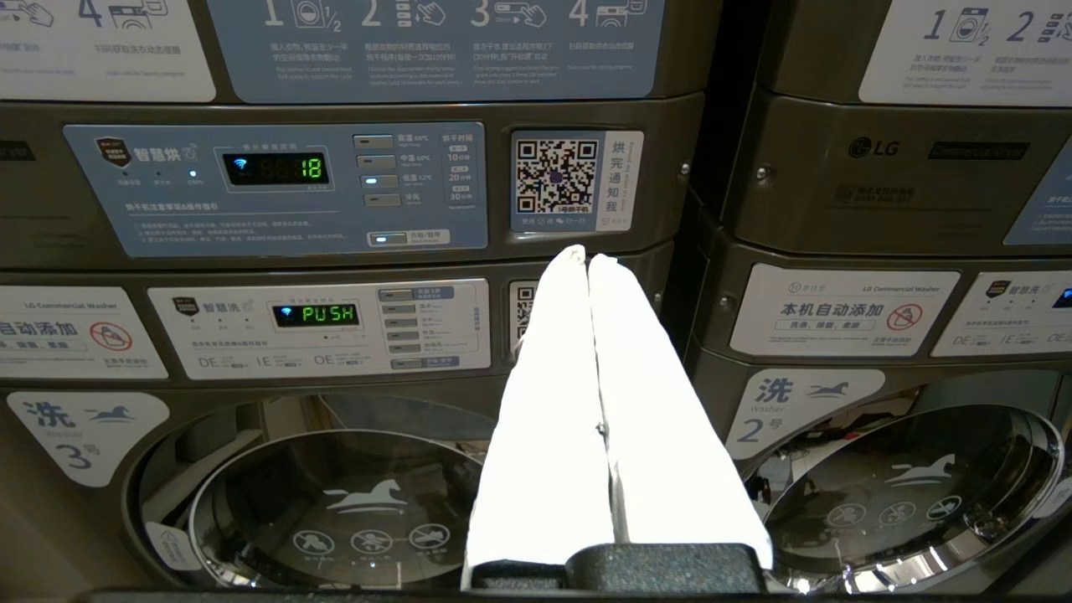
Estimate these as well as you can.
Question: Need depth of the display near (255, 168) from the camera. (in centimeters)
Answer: Somewhere near 38.2 cm.

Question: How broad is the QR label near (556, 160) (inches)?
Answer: My estimate is 2.4 in.

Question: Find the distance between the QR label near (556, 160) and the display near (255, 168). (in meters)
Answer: 0.214 m or so.

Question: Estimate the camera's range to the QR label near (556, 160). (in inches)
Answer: 16.2 in, roughly.

